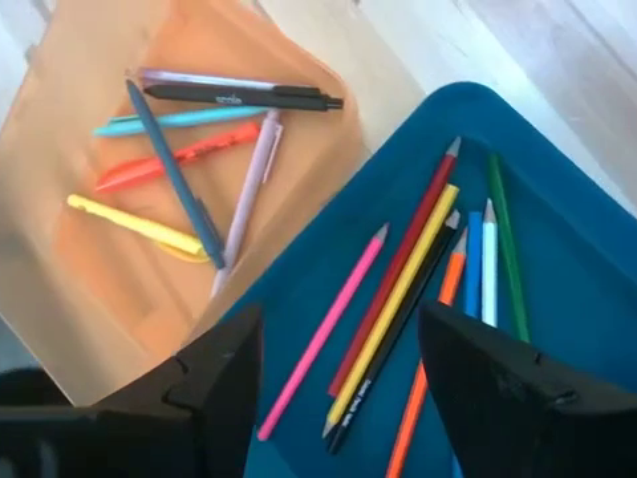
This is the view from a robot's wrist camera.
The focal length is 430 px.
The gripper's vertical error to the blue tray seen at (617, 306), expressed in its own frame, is 51 mm down.
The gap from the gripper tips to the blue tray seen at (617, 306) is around 187 mm.
